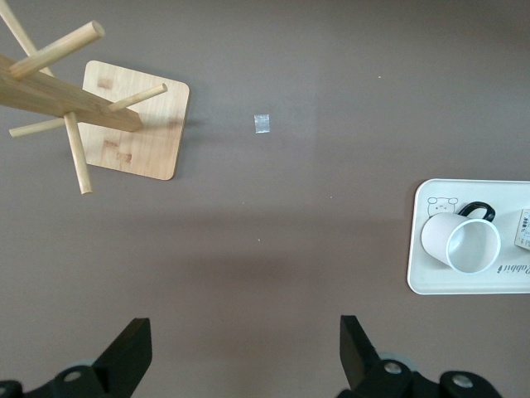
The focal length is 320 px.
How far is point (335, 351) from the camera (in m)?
0.609
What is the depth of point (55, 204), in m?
0.524
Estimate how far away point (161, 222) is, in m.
0.544
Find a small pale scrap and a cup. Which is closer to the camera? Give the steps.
Small pale scrap: at (262, 122), depth ~ 53.5 cm
Cup: at (464, 242), depth ~ 60.1 cm
Comparison: 53.5 < 60.1
Closer: small pale scrap
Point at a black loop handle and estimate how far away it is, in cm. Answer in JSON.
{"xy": [469, 207], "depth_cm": 58.0}
